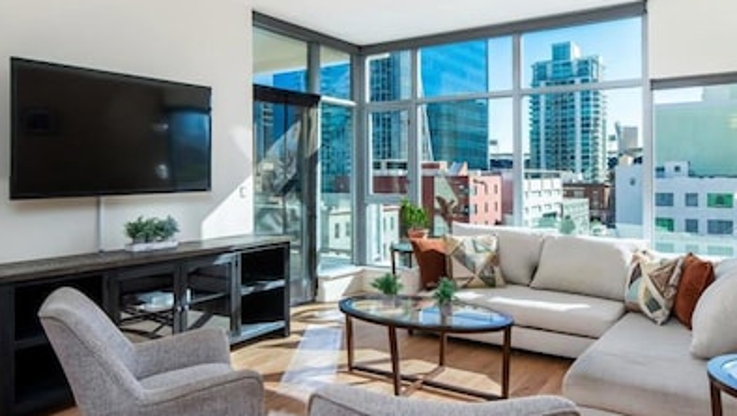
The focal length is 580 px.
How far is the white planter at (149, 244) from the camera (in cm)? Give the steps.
Opposite edges: (126, 247), (178, 243)
Real size: about 34.7 cm
Apparent size = sqrt((178 - 126)^2 + (247 - 243)^2) = 52 px
Depth = focal length * real size / apparent size = 580 * 34.7 / 52 = 387.0 cm
